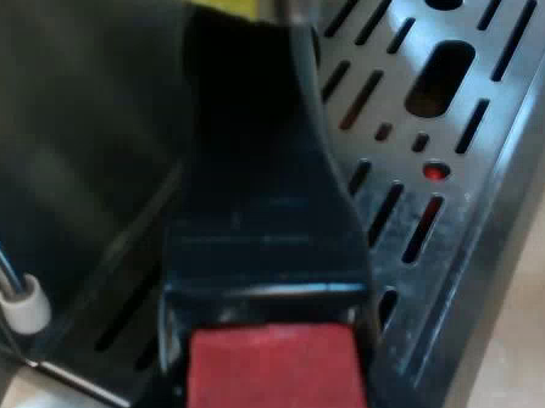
> Please tell me the depth of the spot at pixel (x=237, y=361) as seen from the camera. Give it in mm.
82 mm.
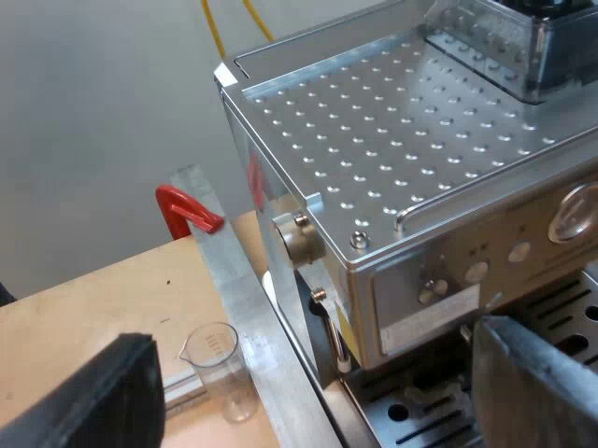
> Please tell me the depth of the slotted drip tray at (x=420, y=415) as seen from the camera. Give it in mm.
507 mm.
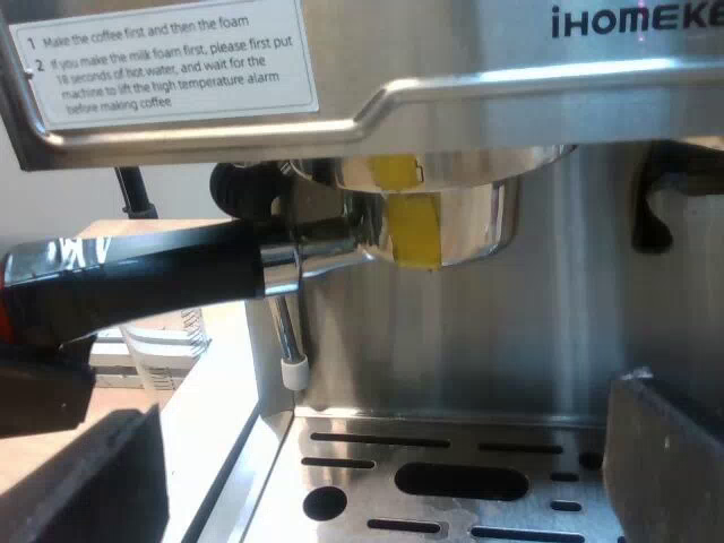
> Please tell me the depth of the espresso machine at (x=588, y=102) as seen from the camera. Give it in mm.
145 mm.
